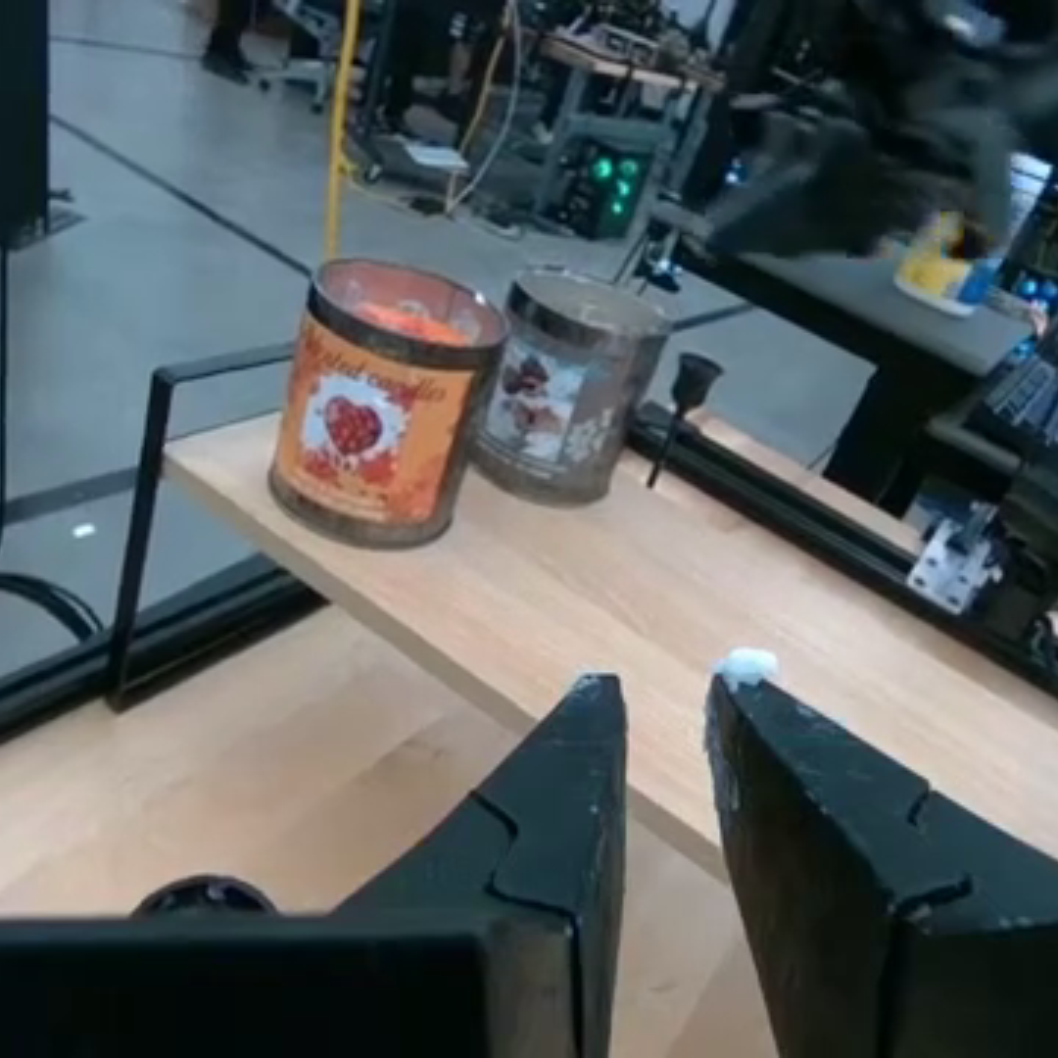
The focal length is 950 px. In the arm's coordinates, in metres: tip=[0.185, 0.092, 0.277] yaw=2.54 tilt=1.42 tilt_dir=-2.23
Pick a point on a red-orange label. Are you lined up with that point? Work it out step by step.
Red-orange label: pixel (371, 409)
Spot straight below the gripper: below the picture
Gap right in the picture ≈ -0.059 m
Gap up in the picture ≈ 0.233 m
Picture right, in the arm's axes = (cos(yaw), sin(yaw)) = (cos(2.54), sin(2.54)) = (-0.824, 0.566)
Picture up, in the arm's axes = (-sin(yaw), cos(yaw)) = (-0.566, -0.824)
Move = gap right × picture right + gap up × picture up = -0.059 × (-0.824, 0.566) + 0.233 × (-0.566, -0.824) = (-0.083, -0.225) m
Target = tip + move = (0.185, 0.092) + (-0.083, -0.225) = (0.102, -0.133) m
Length of the move = √((-0.083)² + (-0.225)²) = 0.240 m
Lined up (within 0.02 m)? 0.240 ≥ 0.02, so no
